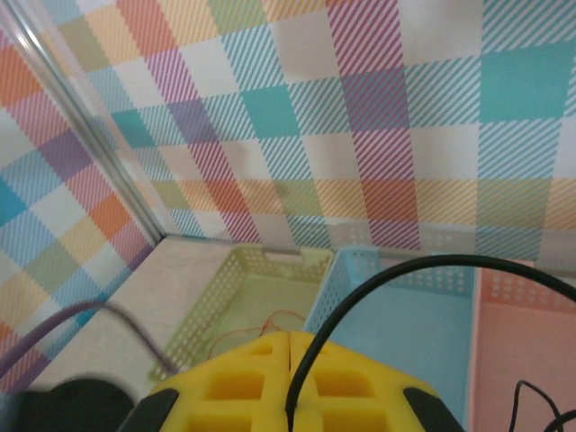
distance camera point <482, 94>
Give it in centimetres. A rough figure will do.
around 44 centimetres

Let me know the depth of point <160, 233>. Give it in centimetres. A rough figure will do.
around 98 centimetres

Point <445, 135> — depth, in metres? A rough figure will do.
around 0.49 metres

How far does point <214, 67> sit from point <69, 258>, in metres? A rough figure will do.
around 0.55 metres

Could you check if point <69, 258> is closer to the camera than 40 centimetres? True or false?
false

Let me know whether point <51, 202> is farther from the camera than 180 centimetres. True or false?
false

